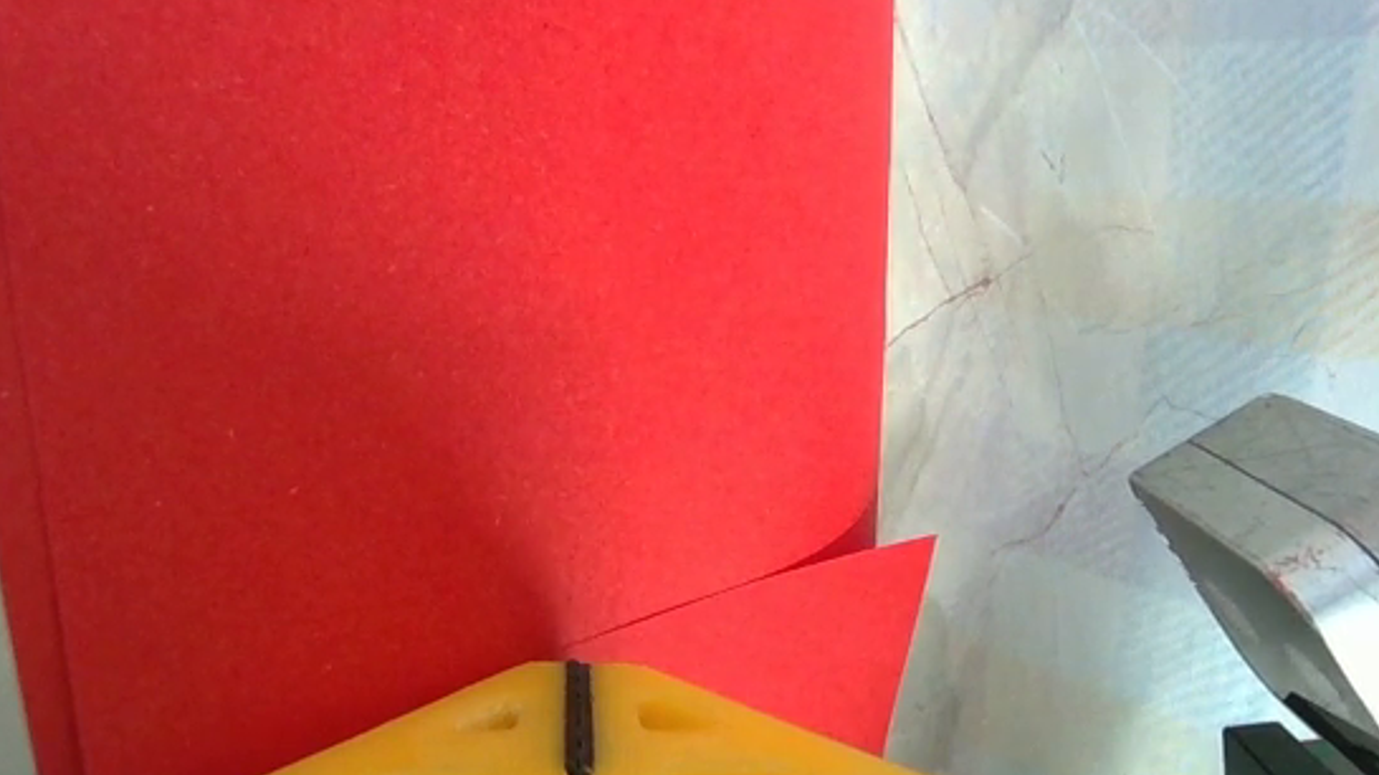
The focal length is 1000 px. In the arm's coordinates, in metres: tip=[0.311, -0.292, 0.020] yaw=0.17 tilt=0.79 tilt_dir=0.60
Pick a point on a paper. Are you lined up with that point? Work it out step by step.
Paper: at (408, 186)
Going straight down, the gripper lands at: (557, 704)
Gap right in the picture ≈ -0.017 m
Gap up in the picture ≈ 0.050 m
Picture right, in the arm's axes = (cos(yaw), sin(yaw)) = (cos(0.17), sin(0.17)) = (0.986, 0.169)
Picture up, in the arm's axes = (-sin(yaw), cos(yaw)) = (-0.169, 0.986)
Move = gap right * picture right + gap up * picture up = -0.017 * (0.986, 0.169) + 0.050 * (-0.169, 0.986) = (-0.025, 0.046) m
New position = tip + move = (0.311, -0.292) + (-0.025, 0.046) = (0.286, -0.246) m
Distance to move = sqrt((-0.025)^2 + 0.046^2) = 0.052 m
Lined up (within 0.02 m)? 0.052 >= 0.02, so no
